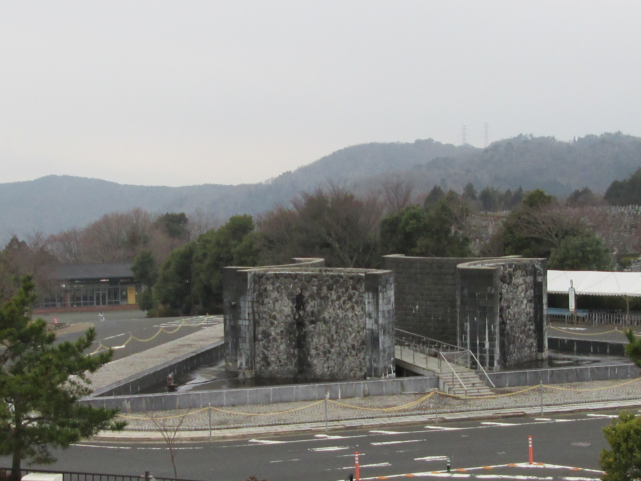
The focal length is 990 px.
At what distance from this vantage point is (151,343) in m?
45.9

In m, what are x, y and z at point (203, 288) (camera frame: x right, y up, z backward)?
(-7.57, -3.14, -63.73)

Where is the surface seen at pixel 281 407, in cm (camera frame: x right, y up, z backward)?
(-111, -471, -2756)

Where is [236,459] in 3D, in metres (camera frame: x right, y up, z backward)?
(-1.96, -5.14, -22.81)

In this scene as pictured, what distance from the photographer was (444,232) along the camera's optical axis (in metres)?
54.6

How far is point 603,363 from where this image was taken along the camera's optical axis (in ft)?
114

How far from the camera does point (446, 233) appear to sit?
180ft

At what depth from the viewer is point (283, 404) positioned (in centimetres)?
2801

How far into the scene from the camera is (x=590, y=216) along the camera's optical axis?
70.8 meters

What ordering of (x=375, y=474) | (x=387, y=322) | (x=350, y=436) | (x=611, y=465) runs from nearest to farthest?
(x=611, y=465)
(x=375, y=474)
(x=350, y=436)
(x=387, y=322)

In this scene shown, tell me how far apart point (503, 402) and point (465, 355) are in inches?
268

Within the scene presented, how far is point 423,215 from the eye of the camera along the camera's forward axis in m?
56.2

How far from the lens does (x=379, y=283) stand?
33.5 metres

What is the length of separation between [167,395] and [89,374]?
7.96 meters

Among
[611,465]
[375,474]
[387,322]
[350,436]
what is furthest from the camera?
[387,322]

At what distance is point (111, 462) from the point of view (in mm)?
22231

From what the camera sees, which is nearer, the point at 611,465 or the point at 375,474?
the point at 611,465

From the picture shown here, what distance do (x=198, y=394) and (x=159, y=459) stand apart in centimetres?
457

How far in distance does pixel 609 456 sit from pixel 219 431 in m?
13.5

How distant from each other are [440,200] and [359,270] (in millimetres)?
25022

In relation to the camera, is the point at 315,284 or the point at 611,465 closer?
the point at 611,465

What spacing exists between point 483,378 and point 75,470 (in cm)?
1516

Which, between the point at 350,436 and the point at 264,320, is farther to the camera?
the point at 264,320
